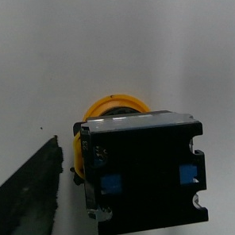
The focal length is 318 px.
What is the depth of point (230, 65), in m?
0.175
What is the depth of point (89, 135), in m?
0.092
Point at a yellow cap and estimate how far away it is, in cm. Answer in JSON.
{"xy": [115, 105], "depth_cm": 15.8}
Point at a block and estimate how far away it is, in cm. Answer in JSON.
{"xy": [144, 174], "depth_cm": 9.1}
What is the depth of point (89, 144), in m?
0.092
